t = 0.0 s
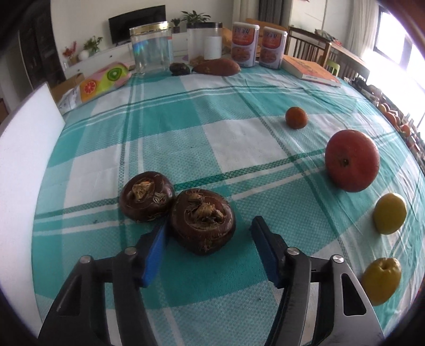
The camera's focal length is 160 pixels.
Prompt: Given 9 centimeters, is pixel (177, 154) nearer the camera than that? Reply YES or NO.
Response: NO

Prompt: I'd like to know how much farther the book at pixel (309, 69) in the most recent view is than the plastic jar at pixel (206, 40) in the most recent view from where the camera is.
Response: The gap is 6.7 centimeters.

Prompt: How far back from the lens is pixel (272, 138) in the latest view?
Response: I'd say 18.3 centimeters.

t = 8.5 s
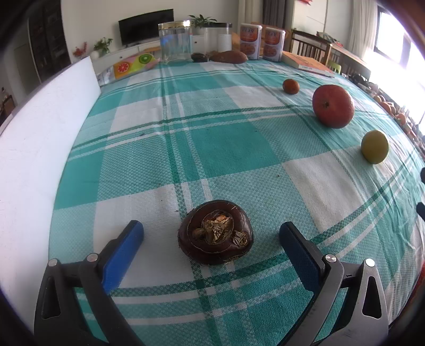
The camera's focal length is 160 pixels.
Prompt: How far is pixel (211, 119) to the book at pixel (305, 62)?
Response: Roughly 49.3 centimeters in a straight line.

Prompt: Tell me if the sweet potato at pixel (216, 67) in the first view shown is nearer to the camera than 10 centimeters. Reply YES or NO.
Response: NO

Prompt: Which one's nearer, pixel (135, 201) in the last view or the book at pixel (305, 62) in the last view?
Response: The closer one is pixel (135, 201) in the last view.

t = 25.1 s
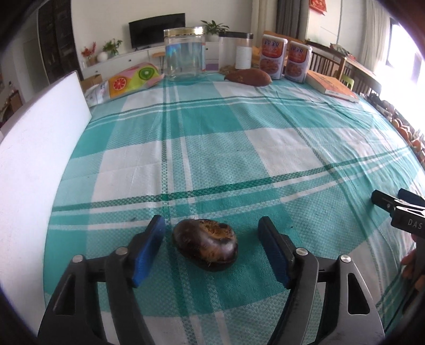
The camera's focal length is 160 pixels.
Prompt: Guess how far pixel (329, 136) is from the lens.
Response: It's roughly 20.3 centimeters from the lens.

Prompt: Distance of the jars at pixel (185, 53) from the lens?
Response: 27.8 centimeters.

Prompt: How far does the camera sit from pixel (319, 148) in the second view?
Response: 16.3 centimeters, roughly.

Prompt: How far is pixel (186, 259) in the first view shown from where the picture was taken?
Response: Pixel (186, 259) in the first view shown sits about 10.8 centimeters away.

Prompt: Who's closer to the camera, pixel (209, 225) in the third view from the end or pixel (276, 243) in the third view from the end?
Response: Pixel (276, 243) in the third view from the end is closer.

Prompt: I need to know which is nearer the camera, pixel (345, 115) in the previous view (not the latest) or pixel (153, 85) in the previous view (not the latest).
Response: Going with pixel (345, 115) in the previous view (not the latest).

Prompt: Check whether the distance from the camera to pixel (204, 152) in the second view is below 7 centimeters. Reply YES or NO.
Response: NO

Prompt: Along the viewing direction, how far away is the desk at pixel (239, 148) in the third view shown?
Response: The camera is 17.5 centimeters from the desk at pixel (239, 148) in the third view shown.

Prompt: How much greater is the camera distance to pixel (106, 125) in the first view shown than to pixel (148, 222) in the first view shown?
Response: Something like 8.0 centimeters.

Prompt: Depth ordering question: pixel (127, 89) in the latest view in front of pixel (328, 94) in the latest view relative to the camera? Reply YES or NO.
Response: YES

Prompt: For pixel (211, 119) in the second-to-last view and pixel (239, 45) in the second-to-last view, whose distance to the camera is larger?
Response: pixel (239, 45) in the second-to-last view

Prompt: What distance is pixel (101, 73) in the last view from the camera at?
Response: It's 180.8 centimeters away.

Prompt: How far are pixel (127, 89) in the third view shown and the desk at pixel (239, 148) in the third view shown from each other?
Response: About 26.6 centimeters apart.

